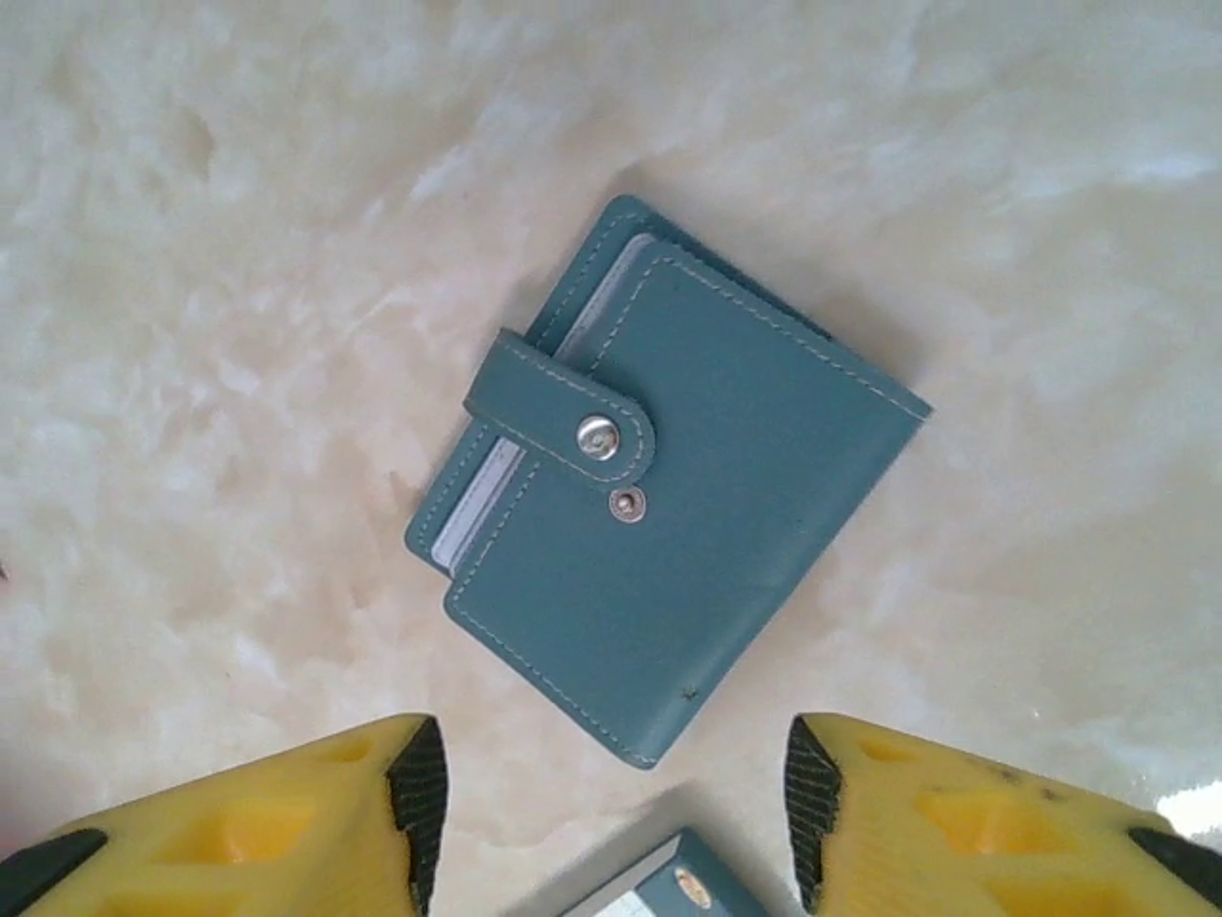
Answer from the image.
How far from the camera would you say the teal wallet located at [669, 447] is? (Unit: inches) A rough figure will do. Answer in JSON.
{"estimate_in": 6}
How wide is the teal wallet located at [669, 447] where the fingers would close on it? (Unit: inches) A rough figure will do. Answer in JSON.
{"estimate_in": 3}
